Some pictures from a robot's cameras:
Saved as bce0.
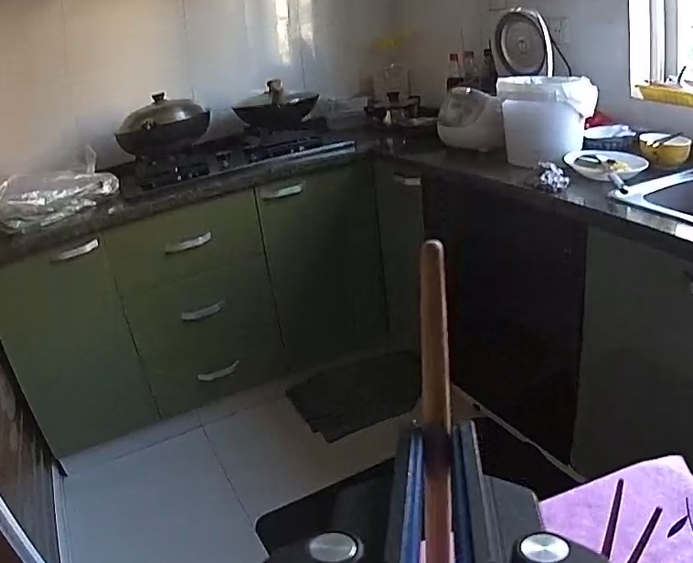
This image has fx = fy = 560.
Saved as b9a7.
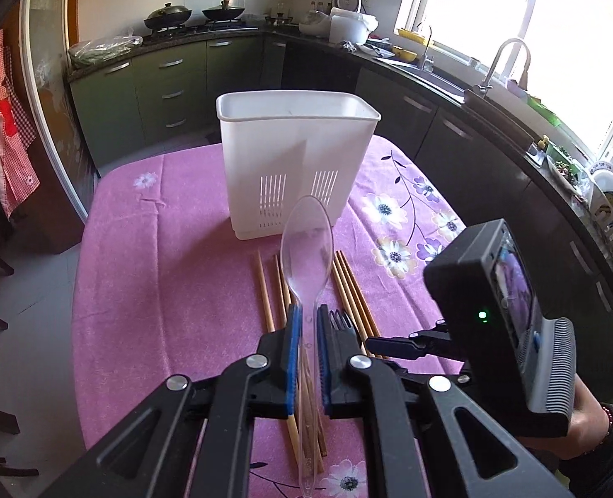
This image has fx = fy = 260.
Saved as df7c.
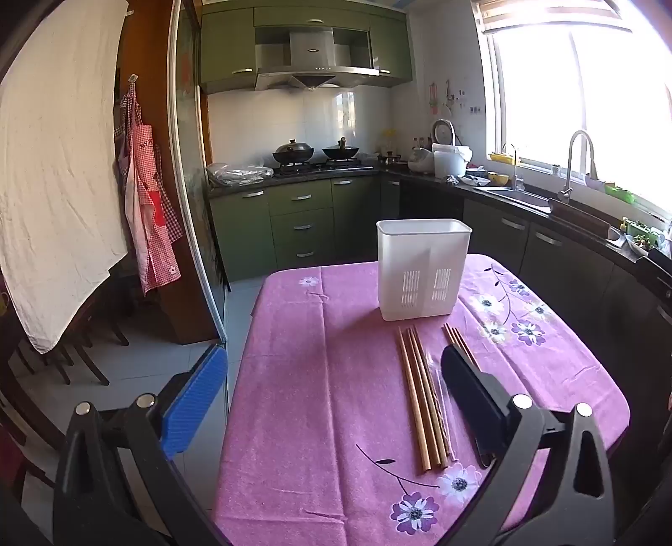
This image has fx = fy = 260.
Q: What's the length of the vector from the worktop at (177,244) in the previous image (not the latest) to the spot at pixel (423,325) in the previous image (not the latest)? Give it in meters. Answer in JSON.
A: {"answer_m": 0.31}
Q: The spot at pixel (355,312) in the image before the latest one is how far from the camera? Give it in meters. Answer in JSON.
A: {"answer_m": 0.26}
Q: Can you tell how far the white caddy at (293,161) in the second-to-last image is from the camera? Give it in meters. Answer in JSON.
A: {"answer_m": 0.22}
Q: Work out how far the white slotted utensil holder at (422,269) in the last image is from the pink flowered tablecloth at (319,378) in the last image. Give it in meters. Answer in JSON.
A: {"answer_m": 0.22}
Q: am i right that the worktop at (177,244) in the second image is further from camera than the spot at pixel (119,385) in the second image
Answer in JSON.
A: {"answer": true}
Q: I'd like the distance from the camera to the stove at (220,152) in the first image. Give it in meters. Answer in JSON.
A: {"answer_m": 1.83}
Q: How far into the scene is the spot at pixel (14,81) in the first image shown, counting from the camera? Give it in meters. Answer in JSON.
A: {"answer_m": 1.65}
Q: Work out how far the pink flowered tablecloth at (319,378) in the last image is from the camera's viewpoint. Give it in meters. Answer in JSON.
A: {"answer_m": 0.33}
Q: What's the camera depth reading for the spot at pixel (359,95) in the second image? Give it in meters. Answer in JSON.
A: {"answer_m": 0.96}
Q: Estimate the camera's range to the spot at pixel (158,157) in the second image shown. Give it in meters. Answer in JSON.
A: {"answer_m": 0.37}
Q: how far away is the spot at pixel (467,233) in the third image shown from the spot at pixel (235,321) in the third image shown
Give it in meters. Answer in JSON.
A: {"answer_m": 1.55}
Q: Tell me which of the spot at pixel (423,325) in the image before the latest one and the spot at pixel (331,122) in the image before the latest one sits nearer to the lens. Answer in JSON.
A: {"answer": "spot at pixel (331,122) in the image before the latest one"}
